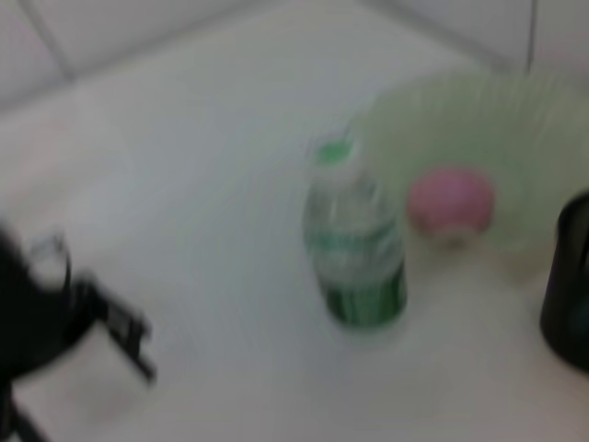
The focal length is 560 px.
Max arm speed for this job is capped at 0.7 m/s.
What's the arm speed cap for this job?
The arm speed is capped at 0.7 m/s.

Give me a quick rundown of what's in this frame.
A blurry view of a clear bottle with a green cap on a white surface, next to a pale green dish and a pink roundish object, with dark parts at the left and right edges.

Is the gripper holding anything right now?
No, it doesn't appear to be holding or touching anything.

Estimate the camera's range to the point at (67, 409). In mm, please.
418

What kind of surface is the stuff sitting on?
A plain white or light grey surface, like a tabletop.

